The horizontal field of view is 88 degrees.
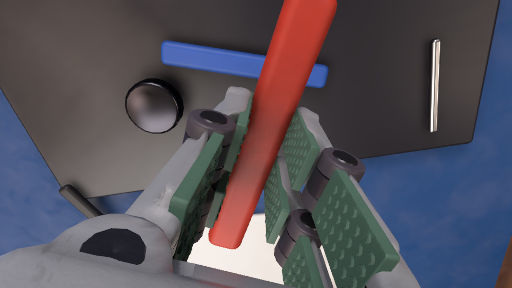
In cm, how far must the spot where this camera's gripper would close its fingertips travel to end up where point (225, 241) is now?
6.6

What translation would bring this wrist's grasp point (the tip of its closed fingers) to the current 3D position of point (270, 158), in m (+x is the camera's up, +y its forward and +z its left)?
(-0.001, 0.008, -0.006)

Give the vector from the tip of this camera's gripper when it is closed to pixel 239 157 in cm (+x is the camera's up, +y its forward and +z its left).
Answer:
(-0.1, 0.8, 1.0)

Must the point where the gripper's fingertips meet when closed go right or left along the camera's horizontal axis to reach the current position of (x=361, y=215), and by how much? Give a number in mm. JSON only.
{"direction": "right", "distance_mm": 25}

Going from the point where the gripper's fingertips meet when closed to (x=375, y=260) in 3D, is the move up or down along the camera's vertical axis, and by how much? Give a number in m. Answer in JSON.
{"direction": "down", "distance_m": 0.019}

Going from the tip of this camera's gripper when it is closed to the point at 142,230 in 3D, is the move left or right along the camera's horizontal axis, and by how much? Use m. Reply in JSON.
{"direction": "left", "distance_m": 0.019}

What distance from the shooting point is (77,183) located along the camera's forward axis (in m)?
0.31

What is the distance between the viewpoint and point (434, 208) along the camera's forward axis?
0.33 meters

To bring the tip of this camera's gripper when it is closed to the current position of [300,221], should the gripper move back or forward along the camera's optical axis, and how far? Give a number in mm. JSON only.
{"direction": "back", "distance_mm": 26}

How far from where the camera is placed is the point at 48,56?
24.4 cm

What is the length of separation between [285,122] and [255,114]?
0.59 inches

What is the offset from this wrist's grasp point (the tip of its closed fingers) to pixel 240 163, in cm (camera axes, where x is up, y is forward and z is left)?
(-0.4, 0.9, 0.9)

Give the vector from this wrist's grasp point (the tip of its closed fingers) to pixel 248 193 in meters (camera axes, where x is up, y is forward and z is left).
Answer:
(-0.021, 0.017, 0.005)

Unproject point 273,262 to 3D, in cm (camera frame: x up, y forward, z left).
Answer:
(-16.3, 36.6, -2.4)

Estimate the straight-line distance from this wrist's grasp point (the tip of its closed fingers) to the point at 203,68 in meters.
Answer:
0.14

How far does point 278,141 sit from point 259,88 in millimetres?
28

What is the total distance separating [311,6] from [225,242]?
13.4 cm

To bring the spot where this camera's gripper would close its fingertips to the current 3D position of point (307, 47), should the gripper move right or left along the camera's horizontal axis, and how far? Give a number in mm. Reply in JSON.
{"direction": "right", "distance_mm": 20}

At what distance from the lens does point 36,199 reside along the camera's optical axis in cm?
33.1

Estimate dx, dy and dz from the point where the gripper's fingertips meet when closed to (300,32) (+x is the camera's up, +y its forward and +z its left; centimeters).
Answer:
(5.2, -1.9, -1.7)
